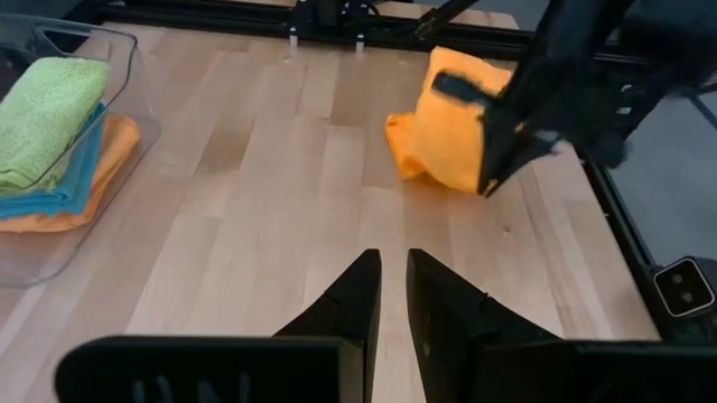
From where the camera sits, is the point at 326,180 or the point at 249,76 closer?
the point at 326,180

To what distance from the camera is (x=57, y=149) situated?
1.002 feet

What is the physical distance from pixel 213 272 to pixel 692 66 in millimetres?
410

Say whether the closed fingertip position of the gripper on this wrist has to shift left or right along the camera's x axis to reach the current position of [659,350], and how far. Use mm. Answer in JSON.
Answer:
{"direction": "right", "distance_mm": 19}

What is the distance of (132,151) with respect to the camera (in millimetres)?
417

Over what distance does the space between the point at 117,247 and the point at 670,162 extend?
213.5 cm

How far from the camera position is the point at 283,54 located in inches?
22.47

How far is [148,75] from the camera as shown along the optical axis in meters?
0.509

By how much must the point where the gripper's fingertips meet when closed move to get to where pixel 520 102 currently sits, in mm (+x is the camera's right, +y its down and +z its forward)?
(126, -107, 199)

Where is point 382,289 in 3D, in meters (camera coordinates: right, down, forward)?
(0.019, 0.078, 0.338)

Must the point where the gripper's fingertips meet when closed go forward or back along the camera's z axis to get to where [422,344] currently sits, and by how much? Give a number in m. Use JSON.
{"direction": "back", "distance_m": 0.024}

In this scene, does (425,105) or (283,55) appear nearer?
(425,105)

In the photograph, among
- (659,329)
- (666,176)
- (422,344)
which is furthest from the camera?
(666,176)

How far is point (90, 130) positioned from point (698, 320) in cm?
58.2

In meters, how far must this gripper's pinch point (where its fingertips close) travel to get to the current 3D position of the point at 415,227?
0.278

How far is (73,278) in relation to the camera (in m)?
0.319

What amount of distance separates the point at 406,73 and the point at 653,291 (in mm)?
421

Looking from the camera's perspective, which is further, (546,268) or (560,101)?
(546,268)

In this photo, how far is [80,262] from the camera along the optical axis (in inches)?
12.94

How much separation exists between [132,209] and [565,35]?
0.425m

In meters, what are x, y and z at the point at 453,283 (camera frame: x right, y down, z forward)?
(0.020, 0.017, 0.080)

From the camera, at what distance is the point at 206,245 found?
0.350 metres

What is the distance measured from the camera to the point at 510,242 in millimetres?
382

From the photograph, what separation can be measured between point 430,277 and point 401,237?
0.294m

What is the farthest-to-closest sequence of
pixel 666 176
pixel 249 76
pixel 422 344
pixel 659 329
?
pixel 666 176, pixel 249 76, pixel 659 329, pixel 422 344

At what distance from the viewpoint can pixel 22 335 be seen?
287 millimetres

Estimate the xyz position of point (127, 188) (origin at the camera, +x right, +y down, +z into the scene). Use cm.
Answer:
(-25.1, -1.8, 38.5)
